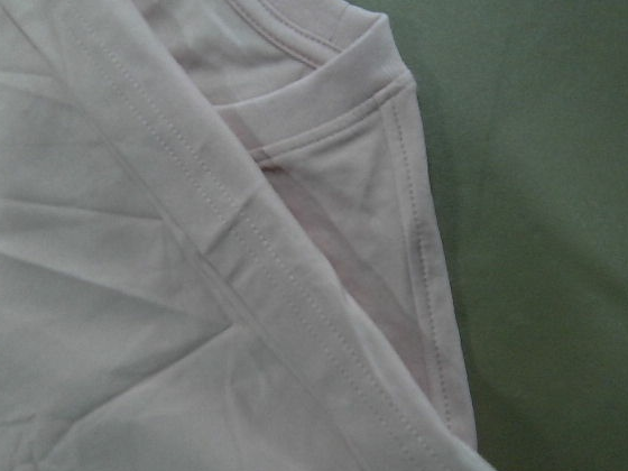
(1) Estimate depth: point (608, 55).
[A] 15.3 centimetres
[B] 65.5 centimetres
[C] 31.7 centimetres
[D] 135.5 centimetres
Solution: [A] 15.3 centimetres
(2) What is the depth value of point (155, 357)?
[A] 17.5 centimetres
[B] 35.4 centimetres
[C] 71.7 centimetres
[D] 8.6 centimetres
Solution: [A] 17.5 centimetres
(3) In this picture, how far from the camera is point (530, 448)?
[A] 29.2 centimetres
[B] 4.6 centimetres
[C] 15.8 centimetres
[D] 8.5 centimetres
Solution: [C] 15.8 centimetres
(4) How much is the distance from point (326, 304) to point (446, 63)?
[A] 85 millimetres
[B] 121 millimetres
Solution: [A] 85 millimetres
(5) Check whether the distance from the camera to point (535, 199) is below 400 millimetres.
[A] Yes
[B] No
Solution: [A] Yes
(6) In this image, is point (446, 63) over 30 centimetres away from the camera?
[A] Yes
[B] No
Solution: [B] No
